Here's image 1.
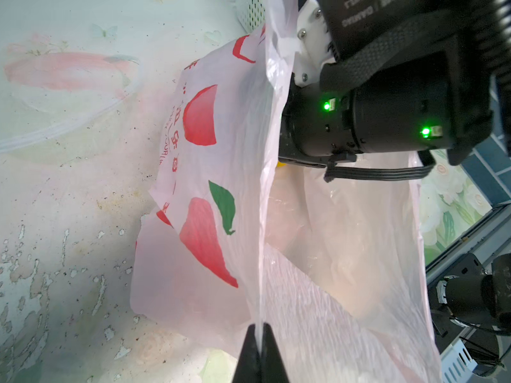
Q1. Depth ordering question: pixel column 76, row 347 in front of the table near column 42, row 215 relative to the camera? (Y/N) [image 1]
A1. Y

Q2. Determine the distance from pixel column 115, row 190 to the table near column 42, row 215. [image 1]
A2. About 84 mm.

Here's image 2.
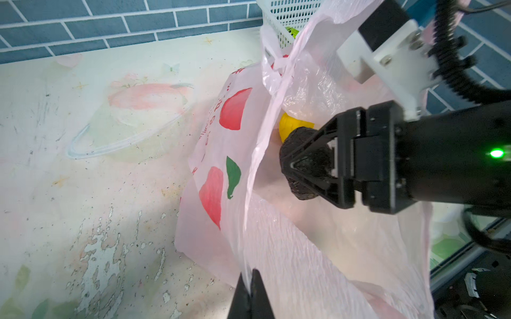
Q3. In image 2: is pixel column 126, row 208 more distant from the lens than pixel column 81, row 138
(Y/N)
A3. N

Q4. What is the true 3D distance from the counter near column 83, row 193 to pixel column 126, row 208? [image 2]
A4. They're about 80 mm apart.

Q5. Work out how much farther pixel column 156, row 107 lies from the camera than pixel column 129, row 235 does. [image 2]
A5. Pixel column 156, row 107 is farther by 106 mm.

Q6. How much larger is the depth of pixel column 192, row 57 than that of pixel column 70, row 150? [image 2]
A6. Estimated 138 mm.

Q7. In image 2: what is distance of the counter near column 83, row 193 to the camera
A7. Somewhere near 299 mm.

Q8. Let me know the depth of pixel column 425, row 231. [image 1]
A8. Somewhere near 392 mm.

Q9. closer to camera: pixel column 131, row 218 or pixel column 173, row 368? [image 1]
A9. It's pixel column 173, row 368.

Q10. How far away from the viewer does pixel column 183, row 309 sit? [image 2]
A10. Approximately 244 mm.

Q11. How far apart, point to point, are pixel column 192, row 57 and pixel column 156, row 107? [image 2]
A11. My estimate is 180 mm.

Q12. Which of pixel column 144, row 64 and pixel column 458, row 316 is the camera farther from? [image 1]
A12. Pixel column 144, row 64 is farther.

